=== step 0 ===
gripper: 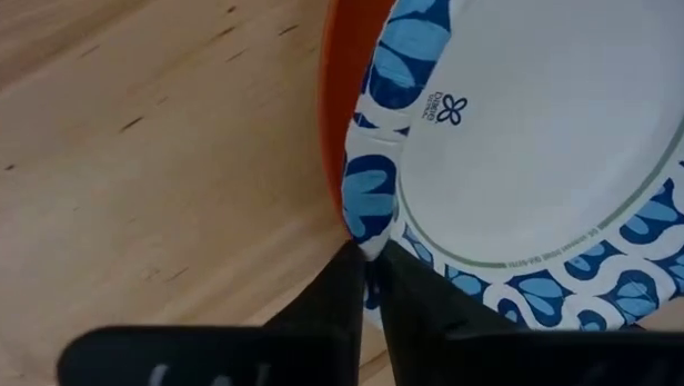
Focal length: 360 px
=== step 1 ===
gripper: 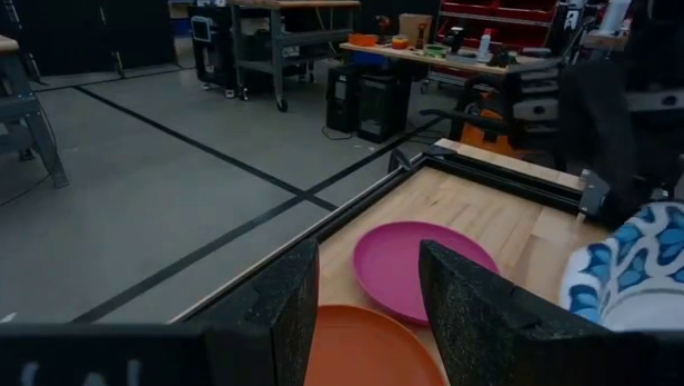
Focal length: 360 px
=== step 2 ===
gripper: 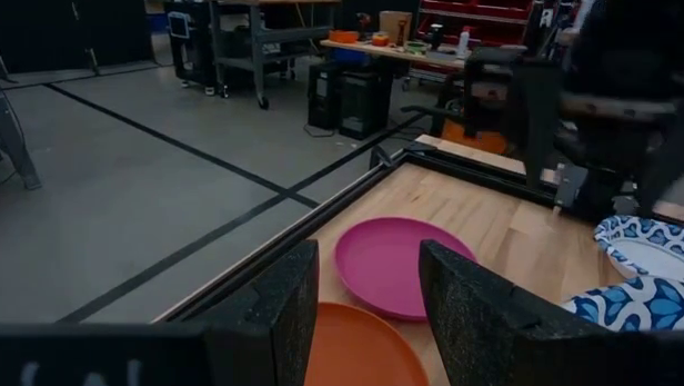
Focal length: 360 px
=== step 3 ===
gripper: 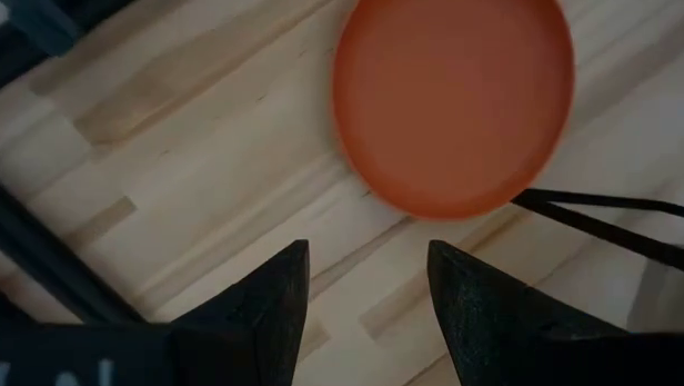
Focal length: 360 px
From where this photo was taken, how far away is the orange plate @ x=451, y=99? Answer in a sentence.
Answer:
The orange plate @ x=451, y=99 sits 28.5 cm from the camera.
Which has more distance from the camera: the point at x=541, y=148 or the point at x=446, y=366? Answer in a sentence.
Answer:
Comparing how far the point at x=446, y=366 and the point at x=541, y=148 are from the camera, the farther is the point at x=446, y=366.
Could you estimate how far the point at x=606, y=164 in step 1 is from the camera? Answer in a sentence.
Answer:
The scene depth at the point at x=606, y=164 in step 1 is 17.3 cm.
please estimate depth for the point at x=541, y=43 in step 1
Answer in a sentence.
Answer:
By my estimate, the point at x=541, y=43 in step 1 is 355.2 cm from the camera.
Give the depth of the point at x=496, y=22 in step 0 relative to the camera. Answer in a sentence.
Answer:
The z-distance from the camera to the point at x=496, y=22 in step 0 is 11.4 cm.
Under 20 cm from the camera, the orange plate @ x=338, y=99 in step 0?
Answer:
yes
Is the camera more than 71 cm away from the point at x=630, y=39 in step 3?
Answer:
no
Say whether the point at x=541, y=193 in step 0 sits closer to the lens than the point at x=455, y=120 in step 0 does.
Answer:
no
